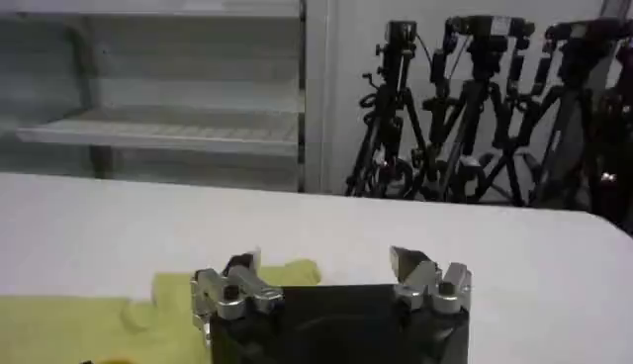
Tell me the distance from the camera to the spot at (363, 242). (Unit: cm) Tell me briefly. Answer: Close to 37.6 centimetres.
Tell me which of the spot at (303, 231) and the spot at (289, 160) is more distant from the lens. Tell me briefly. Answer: My answer is the spot at (289, 160).
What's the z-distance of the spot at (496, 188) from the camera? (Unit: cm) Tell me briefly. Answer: 124.2 centimetres.
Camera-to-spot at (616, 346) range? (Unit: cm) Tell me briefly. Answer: 25.5 centimetres from the camera.
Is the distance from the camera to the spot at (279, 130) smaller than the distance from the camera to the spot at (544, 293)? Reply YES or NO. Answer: NO
